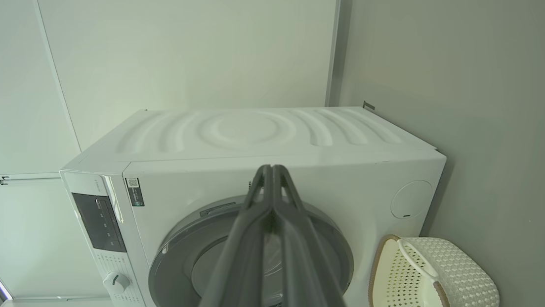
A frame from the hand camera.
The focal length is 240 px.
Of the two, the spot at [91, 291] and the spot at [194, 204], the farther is the spot at [91, 291].
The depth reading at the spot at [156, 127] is 705 mm.
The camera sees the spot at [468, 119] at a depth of 513 mm.
